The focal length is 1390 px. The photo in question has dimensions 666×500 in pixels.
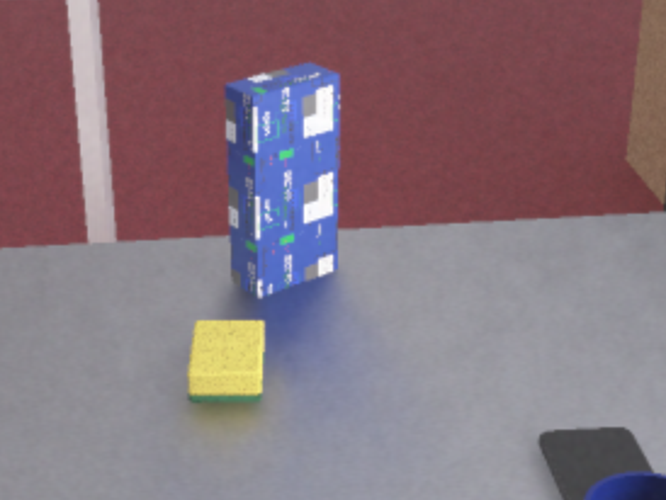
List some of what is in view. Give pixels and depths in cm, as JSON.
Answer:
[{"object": "sponge", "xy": [227, 362], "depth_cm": 105.9}, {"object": "box", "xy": [283, 178], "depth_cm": 118.0}]

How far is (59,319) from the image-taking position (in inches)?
46.29

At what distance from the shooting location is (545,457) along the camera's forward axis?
988 mm

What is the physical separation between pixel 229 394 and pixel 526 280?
0.323m

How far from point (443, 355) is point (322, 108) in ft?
0.770

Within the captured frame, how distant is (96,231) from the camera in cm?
220.5

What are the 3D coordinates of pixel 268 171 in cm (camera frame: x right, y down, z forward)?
(-5.4, -6.6, 116.7)

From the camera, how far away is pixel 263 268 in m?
1.202

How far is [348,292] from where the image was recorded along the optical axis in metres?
1.221

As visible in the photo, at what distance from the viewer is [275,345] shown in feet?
3.727

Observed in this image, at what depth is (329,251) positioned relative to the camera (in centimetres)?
124.6

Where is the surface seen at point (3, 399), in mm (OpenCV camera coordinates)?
(-255, 116, 1060)

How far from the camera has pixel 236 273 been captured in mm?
1227
